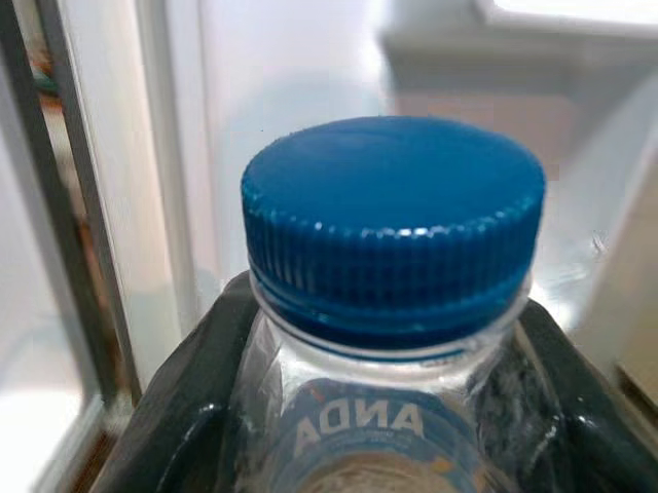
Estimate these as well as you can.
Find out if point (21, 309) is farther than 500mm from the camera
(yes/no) no
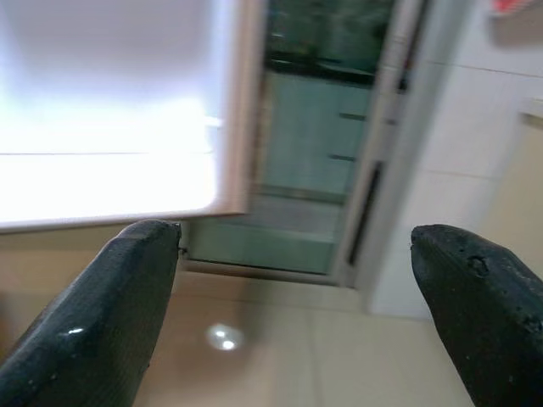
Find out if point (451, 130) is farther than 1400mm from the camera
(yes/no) no
